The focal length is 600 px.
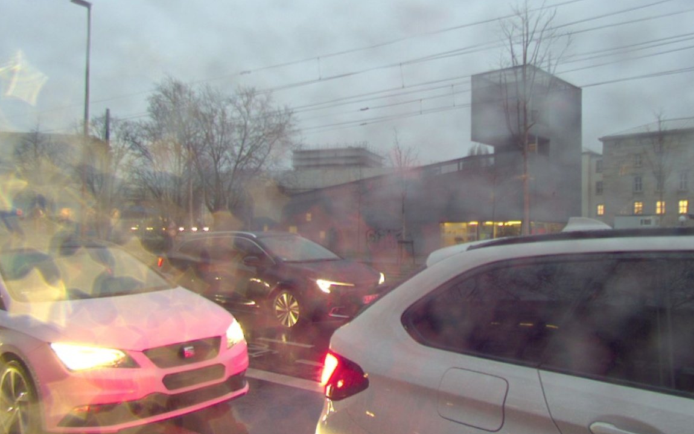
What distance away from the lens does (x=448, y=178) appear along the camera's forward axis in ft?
153

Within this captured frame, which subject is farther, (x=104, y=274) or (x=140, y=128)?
(x=140, y=128)

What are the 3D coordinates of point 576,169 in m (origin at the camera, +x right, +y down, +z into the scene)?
(18.44, -3.67, 48.19)

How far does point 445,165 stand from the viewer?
4689 cm

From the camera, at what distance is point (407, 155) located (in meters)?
26.1

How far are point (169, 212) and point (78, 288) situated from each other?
57389 mm

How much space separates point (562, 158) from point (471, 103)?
27.4 ft

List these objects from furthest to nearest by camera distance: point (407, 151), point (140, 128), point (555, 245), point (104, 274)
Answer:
point (140, 128)
point (407, 151)
point (104, 274)
point (555, 245)

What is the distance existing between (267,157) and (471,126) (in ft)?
124

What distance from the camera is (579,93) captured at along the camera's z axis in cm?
4898

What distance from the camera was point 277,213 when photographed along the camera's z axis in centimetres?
6048

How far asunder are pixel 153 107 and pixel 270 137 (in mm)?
15864

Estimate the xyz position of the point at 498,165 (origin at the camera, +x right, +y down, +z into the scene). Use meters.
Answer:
(11.03, -3.60, 43.63)

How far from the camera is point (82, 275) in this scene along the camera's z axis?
19.8ft

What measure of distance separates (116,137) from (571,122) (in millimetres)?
53168

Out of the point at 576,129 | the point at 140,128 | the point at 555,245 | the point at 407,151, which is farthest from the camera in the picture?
the point at 140,128

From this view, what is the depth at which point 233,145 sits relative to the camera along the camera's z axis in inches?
2893

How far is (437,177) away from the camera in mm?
47321

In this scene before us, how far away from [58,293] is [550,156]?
4318 cm

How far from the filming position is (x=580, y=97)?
49.1 m

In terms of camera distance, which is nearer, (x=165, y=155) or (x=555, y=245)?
(x=555, y=245)

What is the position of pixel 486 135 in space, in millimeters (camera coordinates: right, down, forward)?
(10348, -5844, 44395)

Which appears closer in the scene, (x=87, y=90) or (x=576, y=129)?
(x=87, y=90)
